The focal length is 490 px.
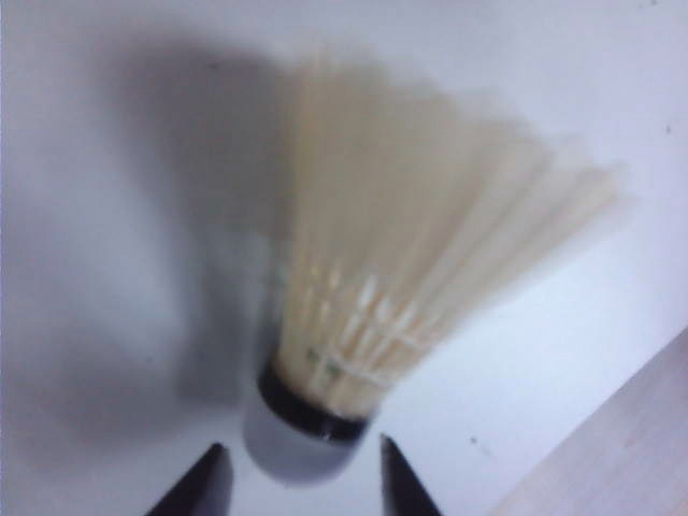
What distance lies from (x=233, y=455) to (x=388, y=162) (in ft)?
0.26

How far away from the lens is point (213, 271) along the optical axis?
0.11 metres

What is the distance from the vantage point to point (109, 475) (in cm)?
10.8

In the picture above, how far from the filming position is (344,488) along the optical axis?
0.13 metres

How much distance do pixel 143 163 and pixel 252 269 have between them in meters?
0.03

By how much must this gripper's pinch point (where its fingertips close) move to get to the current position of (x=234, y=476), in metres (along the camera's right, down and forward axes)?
(-0.019, 0.014, 0.023)

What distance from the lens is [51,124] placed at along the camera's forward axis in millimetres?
96

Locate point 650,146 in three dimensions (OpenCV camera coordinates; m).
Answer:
(0.091, -0.034, 0.149)

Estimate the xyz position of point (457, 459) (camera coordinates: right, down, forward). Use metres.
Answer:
(0.030, 0.057, 0.140)

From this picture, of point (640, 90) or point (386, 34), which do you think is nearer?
point (386, 34)

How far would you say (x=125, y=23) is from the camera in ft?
0.32

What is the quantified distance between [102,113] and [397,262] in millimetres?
72

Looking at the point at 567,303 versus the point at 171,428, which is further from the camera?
the point at 567,303

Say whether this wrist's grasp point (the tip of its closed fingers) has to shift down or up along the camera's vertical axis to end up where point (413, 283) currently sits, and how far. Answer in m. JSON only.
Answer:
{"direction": "up", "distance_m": 0.032}

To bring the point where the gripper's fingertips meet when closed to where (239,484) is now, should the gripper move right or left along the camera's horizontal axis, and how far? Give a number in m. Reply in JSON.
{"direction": "left", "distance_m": 0.018}

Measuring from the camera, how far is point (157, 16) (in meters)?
0.10

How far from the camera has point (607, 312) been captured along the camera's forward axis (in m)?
0.15

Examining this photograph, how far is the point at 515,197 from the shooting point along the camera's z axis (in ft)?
0.43

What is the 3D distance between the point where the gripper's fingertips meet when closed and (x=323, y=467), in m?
0.01

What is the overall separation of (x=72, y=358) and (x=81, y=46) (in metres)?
0.06

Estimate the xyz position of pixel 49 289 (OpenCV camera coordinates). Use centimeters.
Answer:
(-6.1, 0.6, 9.9)

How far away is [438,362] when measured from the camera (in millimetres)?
134

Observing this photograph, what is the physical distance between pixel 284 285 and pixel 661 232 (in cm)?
12.2

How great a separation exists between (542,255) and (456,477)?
69 millimetres

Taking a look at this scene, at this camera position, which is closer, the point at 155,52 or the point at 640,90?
the point at 155,52
